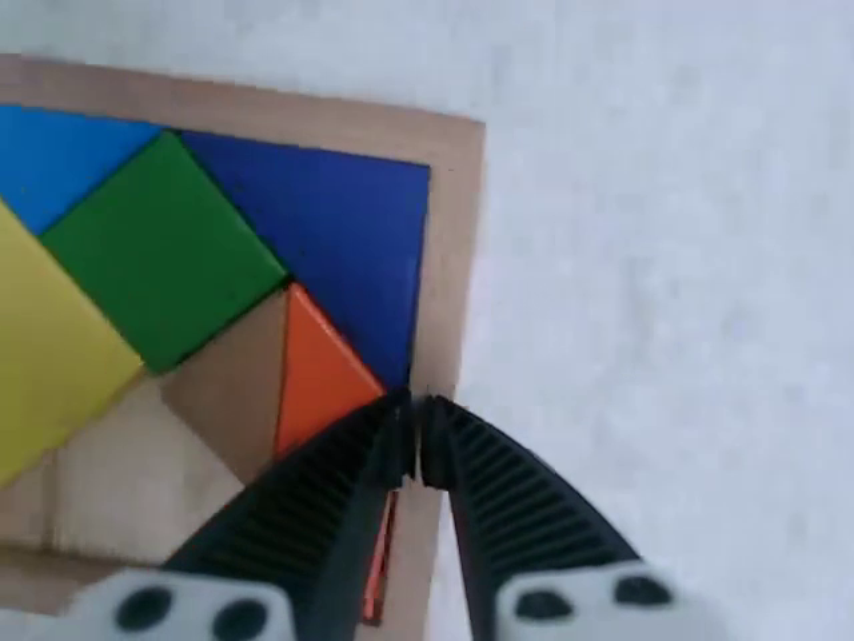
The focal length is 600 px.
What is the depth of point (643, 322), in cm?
12.9
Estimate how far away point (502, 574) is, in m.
0.081
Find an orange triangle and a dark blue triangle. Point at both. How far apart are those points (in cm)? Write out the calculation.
Orange triangle: pixel (327, 381), depth ≈ 12.0 cm
Dark blue triangle: pixel (339, 217), depth ≈ 11.6 cm
Offset in the image plane ≈ 3.2 cm
Depth offset = 12.0 − 11.6 = 0.4 cm
Straight-line distance = √(offset in the image plane² + depth offset²) = √(3.2² + 0.4²) = 3.2 cm
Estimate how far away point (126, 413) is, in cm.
13.0
